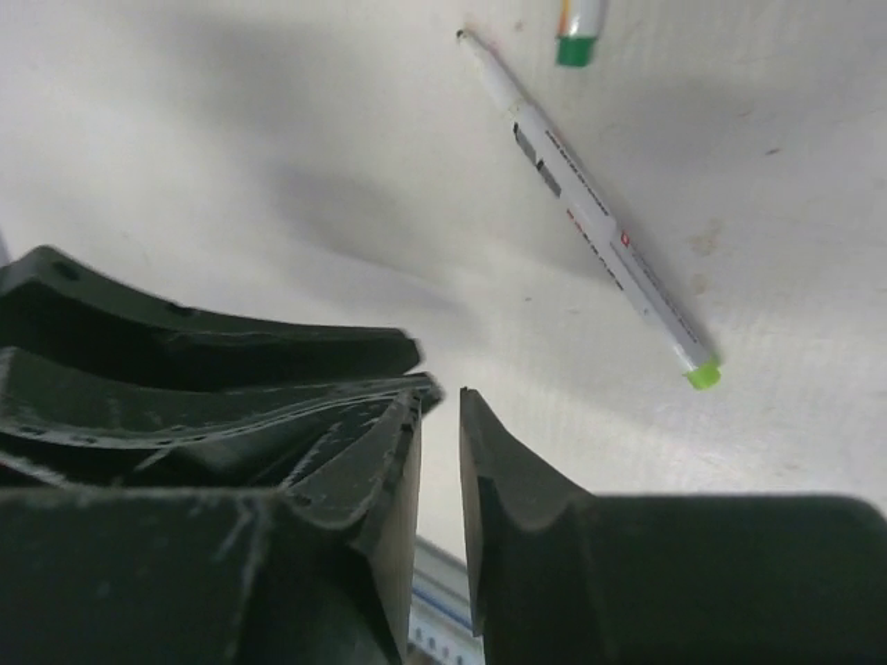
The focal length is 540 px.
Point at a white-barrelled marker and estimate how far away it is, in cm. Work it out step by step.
Location: (541, 144)
Opposite edges: (460, 30), (711, 385)
Span in the image = sqrt((711 - 460)**2 + (385 - 30)**2) = 435 px
Actual span ~ 13.4 cm
Depth = focal length * actual span / span in the image = 540 * 13.4 / 435 = 16.6 cm
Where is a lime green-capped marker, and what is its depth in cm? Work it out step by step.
Location: (580, 27)
Opposite edges: (559, 30), (599, 35)
Span in the image = sqrt((599 - 559)**2 + (35 - 30)**2) = 40 px
Actual span ~ 1.0 cm
Depth = focal length * actual span / span in the image = 540 * 1.0 / 40 = 13.5 cm
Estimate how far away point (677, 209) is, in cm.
15.3
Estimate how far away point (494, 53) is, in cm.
16.2
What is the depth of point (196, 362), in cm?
16.9
